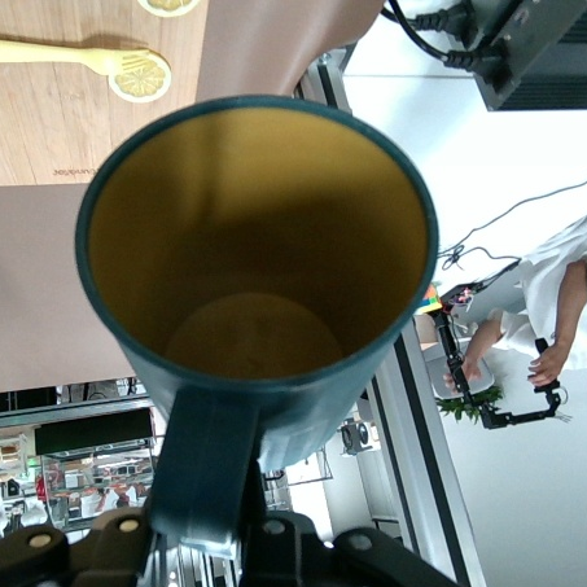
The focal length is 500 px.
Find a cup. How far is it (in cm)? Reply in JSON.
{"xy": [257, 248], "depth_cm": 17.9}
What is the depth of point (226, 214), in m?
0.16
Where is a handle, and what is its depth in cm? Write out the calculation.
Location: (207, 454)
Opposite edges: (185, 545), (225, 394)
Size in pixels = √((225 − 185)² + (545 − 394)²) = 156 px
Real size ≈ 3.1 cm
Depth = focal length × real size ÷ size in pixels = 500 × 3.1 ÷ 156 = 9.9 cm
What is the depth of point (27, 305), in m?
0.95
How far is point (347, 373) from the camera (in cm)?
10.5
